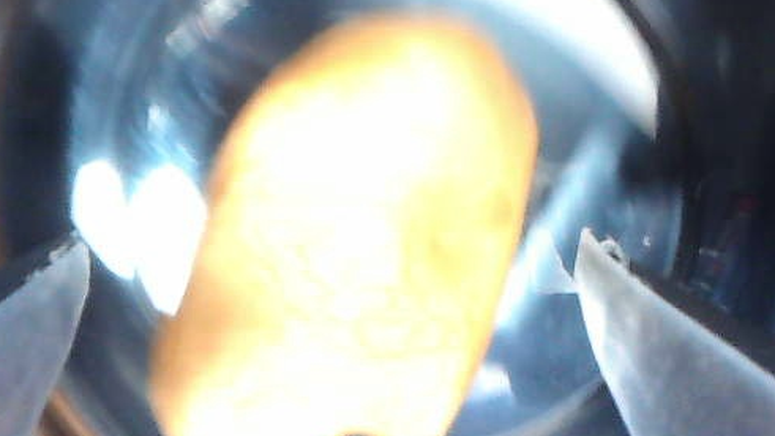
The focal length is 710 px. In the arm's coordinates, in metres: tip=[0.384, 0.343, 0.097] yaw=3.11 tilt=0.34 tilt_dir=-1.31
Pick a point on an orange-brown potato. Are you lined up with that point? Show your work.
Orange-brown potato: at (351, 255)
Spot straight below the gripper: (346, 253)
Error right in the picture ≈ 0.004 m
Error up in the picture ≈ 0.006 m
Picture right, in the arm's axes = (cos(yaw), sin(yaw)) = (cos(3.11), sin(3.11)) = (-1.000, 0.032)
Picture up, in the arm's axes = (-sin(yaw), cos(yaw)) = (-0.032, -1.000)
Move = error right * picture right + error up * picture up = 0.004 * (-1.000, 0.032) + 0.006 * (-0.032, -1.000) = (-0.004, -0.006) m
New position = tip + move = (0.384, 0.343) + (-0.004, -0.006) = (0.380, 0.337) m
Distance to move = sqrt((-0.004)^2 + (-0.006)^2) = 0.007 m
Lined up (within 0.02 m)? 0.007 < 0.02, so yes
